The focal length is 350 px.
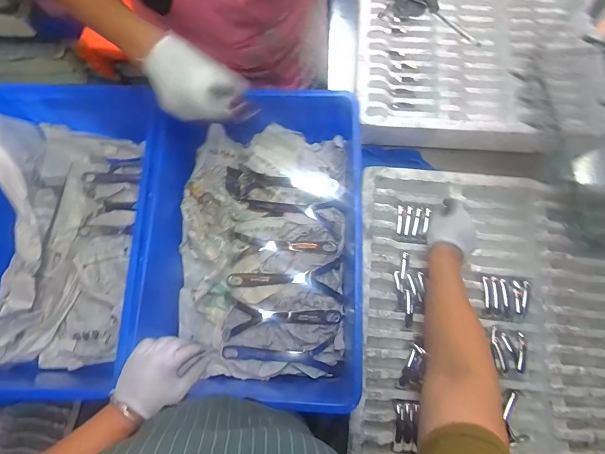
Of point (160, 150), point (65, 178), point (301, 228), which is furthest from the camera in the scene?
point (65, 178)

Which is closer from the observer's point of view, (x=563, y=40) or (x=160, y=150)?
(x=160, y=150)

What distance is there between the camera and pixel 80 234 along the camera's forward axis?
747mm

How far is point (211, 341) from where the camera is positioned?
2.144ft

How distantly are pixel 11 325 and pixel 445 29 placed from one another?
1085mm

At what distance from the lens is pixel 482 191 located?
742 mm

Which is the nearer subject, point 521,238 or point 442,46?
point 521,238

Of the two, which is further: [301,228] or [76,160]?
[76,160]

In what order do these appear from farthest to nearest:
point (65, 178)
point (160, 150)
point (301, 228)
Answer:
1. point (65, 178)
2. point (301, 228)
3. point (160, 150)

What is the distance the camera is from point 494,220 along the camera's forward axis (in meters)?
0.707

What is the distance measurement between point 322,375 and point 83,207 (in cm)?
62.2

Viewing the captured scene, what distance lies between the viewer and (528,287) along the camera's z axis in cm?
66.8

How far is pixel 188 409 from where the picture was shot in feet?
1.302

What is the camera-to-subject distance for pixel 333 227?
70.1 cm

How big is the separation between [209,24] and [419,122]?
1.470 ft

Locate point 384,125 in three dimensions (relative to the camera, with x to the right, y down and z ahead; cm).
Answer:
(17.1, -21.2, 73.4)

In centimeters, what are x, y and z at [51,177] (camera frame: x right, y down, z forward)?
(-52.1, -10.3, 73.2)

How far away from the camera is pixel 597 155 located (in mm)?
791

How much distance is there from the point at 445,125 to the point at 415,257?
0.283 metres

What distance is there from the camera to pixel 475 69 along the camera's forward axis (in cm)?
80.2

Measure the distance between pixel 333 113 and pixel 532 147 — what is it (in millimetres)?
419

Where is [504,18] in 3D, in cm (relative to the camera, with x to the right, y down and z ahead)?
(47.6, -49.2, 83.0)

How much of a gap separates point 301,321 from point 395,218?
27.4cm
